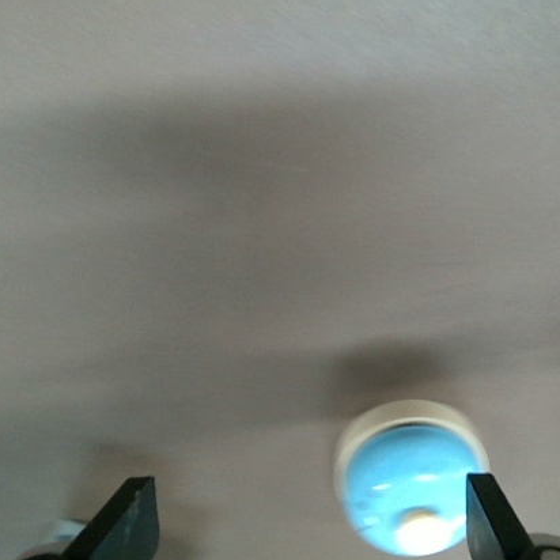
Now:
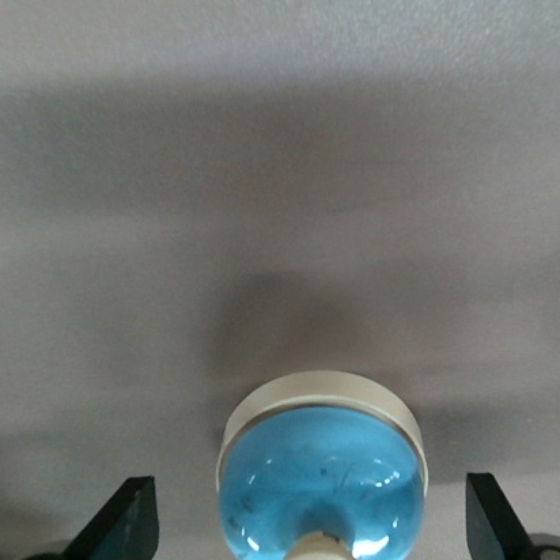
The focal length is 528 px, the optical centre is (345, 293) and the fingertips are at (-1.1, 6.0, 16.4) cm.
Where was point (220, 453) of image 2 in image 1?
[343, 458]
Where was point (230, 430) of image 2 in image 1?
[350, 442]
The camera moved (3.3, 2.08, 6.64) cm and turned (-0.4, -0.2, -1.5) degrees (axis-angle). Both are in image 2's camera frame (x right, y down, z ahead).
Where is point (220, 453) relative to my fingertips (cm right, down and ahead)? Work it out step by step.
In image 1: (343, 458)
Lens distortion: small
Without the rotation = (343, 458) rotated by (0.4, 0.2, 1.5) degrees = (341, 454)
Shift in x = 341 - 220 = 121 px
Pixels from centre = 341 - 345 = -4 px
Depth = (focal length × move right - pixels from centre × move ahead) / shift = (528 × 3.3 - (-4) × 6.64) / 121 = (1742.4 - (-26.56)) / 121 = 1768.96 / 121 = 14.6 cm
Right of the camera = (x - centre x) × depth / focal length = (220 - 345) × 14.6 / 528 = -3.5 cm
Down from the camera = (y - centre y) × depth / focal length = (453 - 293) × 14.6 / 528 = 4.4 cm
From the fingertips = (right, down, depth) - fingertips = (-3.5, 4.4, 14.6) - (-1.1, 6.0, 16.4) = (-2.4, -1.6, -1.8) cm
Between the fingers? maybe
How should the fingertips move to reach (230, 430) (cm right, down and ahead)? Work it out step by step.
In image 1: (350, 442)
Lens distortion: small
Without the rotation = (350, 442) rotated by (0.4, 0.2, 1.5) degrees = (348, 438)
Shift in x = 348 - 230 = 118 px
Pixels from centre = 348 - 345 = 3 px
Depth = (focal length × move right - pixels from centre × move ahead) / shift = (528 × 3.3 - 3 × 6.64) / 118 = (1742.4 - 19.92) / 118 = 1722.48 / 118 = 14.6 cm
Right of the camera = (x - centre x) × depth / focal length = (230 - 345) × 14.6 / 528 = -3.2 cm
Down from the camera = (y - centre y) × depth / focal length = (430 - 293) × 14.6 / 528 = 3.8 cm
From the fingertips = (right, down, depth) - fingertips = (-3.2, 3.8, 14.6) - (-1.1, 6.0, 16.4) = (-2.1, -2.2, -1.8) cm
Between the fingers? no
